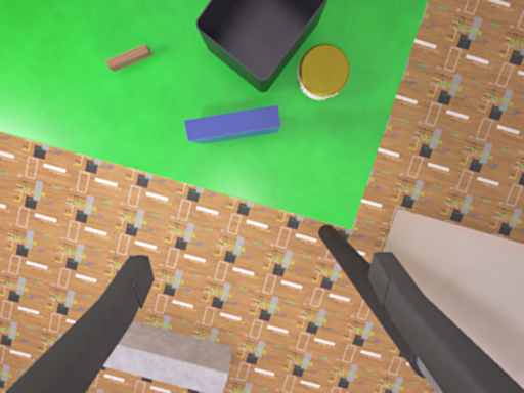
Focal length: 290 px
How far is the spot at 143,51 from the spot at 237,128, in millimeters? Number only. 230
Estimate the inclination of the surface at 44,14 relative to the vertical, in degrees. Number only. 90
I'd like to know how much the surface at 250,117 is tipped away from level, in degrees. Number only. 0
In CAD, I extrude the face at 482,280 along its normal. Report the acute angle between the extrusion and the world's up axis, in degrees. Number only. 90
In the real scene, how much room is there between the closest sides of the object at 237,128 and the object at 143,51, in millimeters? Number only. 147
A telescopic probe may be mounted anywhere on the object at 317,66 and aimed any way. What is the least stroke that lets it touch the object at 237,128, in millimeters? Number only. 63
